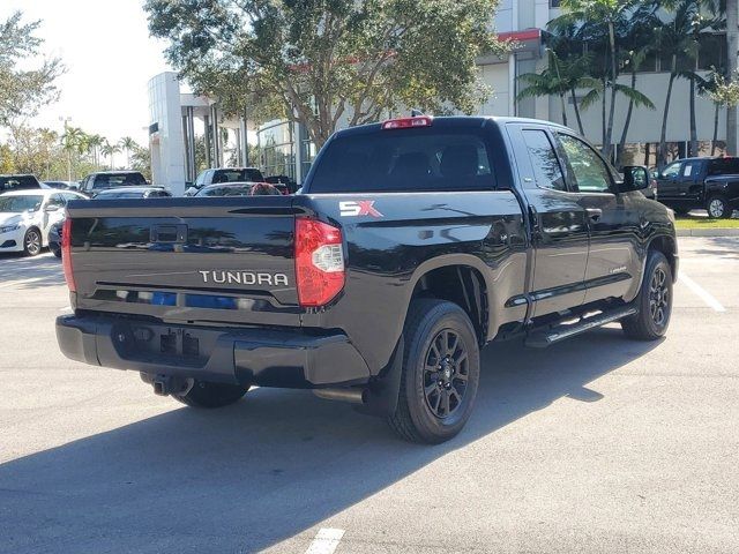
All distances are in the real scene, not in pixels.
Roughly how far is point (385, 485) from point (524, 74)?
28.7 meters

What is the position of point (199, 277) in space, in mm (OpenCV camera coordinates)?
(-921, 3, 4402)

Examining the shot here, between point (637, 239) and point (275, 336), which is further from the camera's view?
point (637, 239)

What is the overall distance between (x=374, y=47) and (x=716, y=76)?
44.7ft

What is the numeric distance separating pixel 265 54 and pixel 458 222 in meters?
17.1

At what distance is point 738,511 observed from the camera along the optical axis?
3928 mm

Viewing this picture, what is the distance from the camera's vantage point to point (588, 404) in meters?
5.80

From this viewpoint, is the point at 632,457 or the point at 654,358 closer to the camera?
the point at 632,457

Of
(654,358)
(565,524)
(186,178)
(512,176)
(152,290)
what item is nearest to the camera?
(565,524)

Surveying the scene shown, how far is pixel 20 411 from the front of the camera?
5992mm

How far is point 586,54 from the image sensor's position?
97.5 feet

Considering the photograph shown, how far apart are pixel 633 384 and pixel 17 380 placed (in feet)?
16.7

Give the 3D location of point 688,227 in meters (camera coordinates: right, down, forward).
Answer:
(7.45, -1.15, 19.00)

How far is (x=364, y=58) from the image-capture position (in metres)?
22.3

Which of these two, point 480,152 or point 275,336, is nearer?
point 275,336

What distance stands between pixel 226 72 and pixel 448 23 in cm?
614

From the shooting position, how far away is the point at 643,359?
7.11 metres

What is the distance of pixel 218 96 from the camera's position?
22.8 m

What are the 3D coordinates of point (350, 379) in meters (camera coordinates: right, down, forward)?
(-0.10, 0.54, 4.30)

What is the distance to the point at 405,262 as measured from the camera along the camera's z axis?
453 centimetres

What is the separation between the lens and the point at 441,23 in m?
20.6

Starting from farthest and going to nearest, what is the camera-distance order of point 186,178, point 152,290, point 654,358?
point 186,178 → point 654,358 → point 152,290

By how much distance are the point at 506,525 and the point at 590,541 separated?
0.39m
